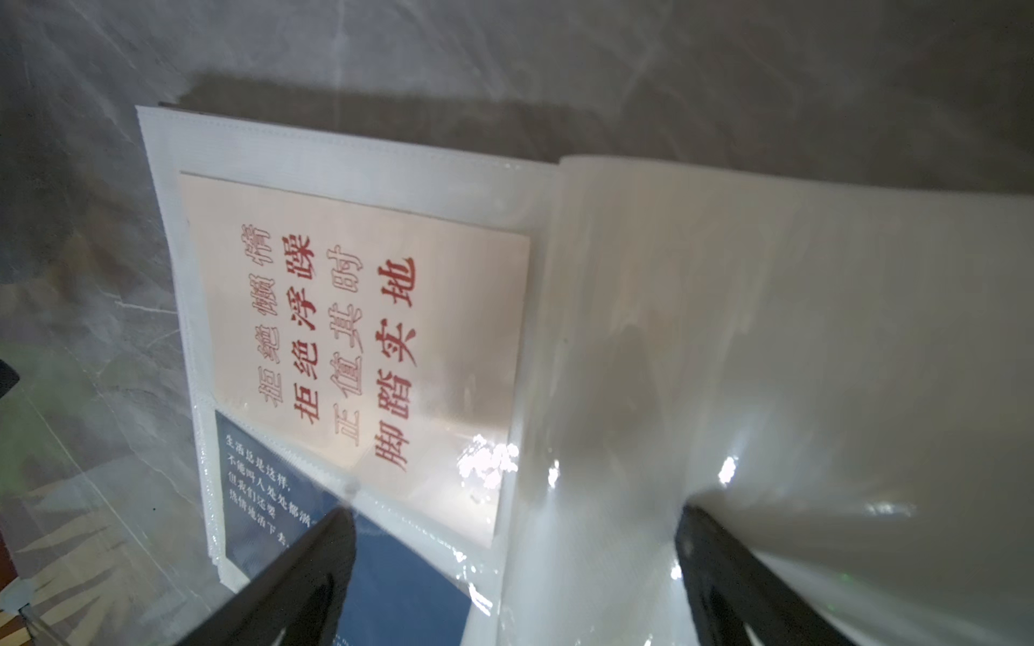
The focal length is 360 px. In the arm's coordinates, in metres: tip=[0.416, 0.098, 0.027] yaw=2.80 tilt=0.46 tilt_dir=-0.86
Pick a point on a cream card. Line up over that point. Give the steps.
Cream card: at (368, 306)
Spot straight below the gripper: (532, 499)
Error right in the picture ≈ -0.051 m
Error up in the picture ≈ 0.051 m
Picture right, in the arm's axes = (cos(yaw), sin(yaw)) = (cos(2.80), sin(2.80)) = (-0.942, 0.335)
Picture up, in the arm's axes = (-sin(yaw), cos(yaw)) = (-0.335, -0.942)
Move = error right × picture right + error up × picture up = -0.051 × (-0.942, 0.335) + 0.051 × (-0.335, -0.942) = (0.031, -0.065) m
Goal = tip + move = (0.416, 0.098) + (0.031, -0.065) = (0.447, 0.033) m
Length of the move = √(0.031² + (-0.065)²) = 0.072 m
Already lined up (within 0.02 m)? 0.072 ≥ 0.02, so no
